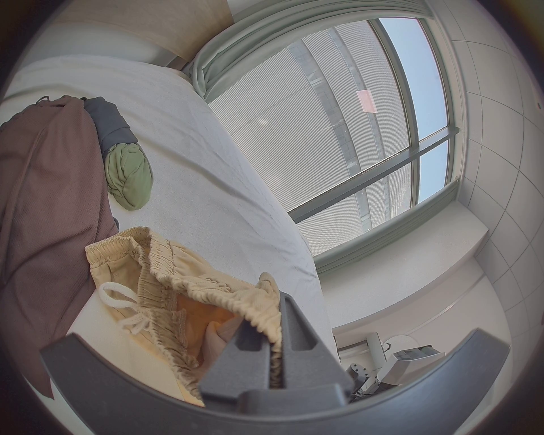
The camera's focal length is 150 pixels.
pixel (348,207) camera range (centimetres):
150.2
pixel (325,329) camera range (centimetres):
76.6
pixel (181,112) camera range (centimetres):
46.7
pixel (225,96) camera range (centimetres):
88.8
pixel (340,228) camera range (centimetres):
167.4
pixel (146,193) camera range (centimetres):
22.1
